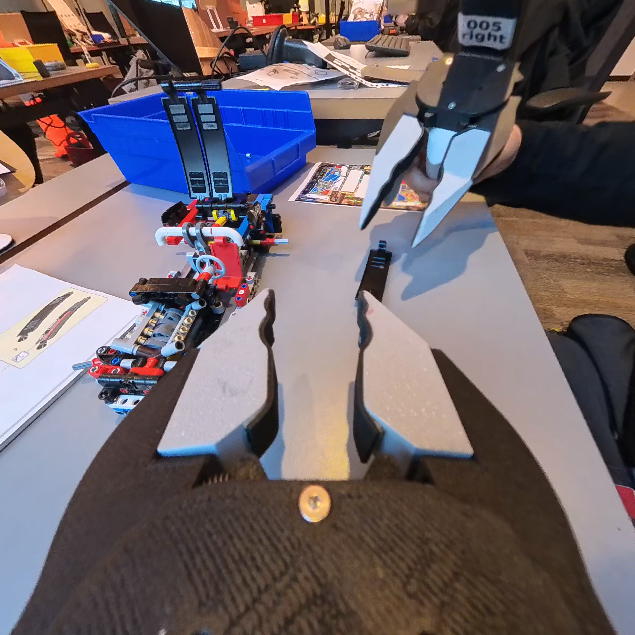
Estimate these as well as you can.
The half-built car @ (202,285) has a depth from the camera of 20.0 centimetres.
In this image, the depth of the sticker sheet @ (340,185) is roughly 42.8 centimetres.
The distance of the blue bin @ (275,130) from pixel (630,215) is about 51.5 centimetres.
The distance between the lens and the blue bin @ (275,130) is 48.6 centimetres.
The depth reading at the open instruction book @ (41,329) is 24.1 centimetres.
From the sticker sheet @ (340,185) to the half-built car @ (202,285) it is 32.0 centimetres.
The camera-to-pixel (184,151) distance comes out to 26.3 centimetres.
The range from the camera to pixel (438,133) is 23.4 centimetres.
